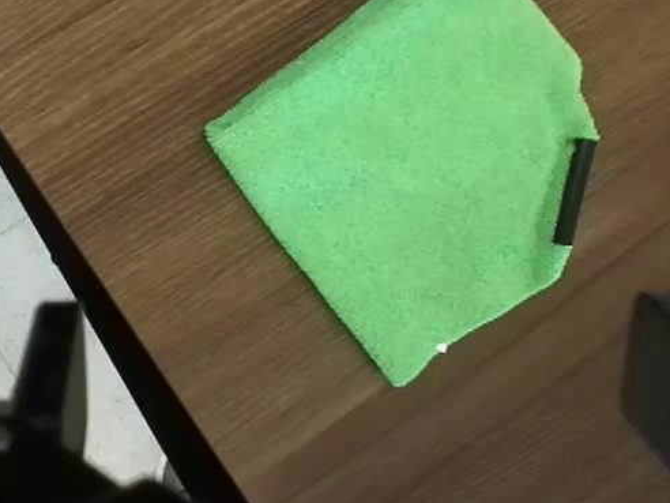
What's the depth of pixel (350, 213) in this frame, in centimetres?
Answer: About 46.0 cm
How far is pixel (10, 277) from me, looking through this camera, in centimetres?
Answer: About 112.2 cm
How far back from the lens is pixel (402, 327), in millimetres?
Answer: About 480 mm
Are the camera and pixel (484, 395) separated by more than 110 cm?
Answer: No
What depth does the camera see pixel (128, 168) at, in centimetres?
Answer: About 43.0 cm
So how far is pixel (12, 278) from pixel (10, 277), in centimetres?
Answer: About 0.4 cm
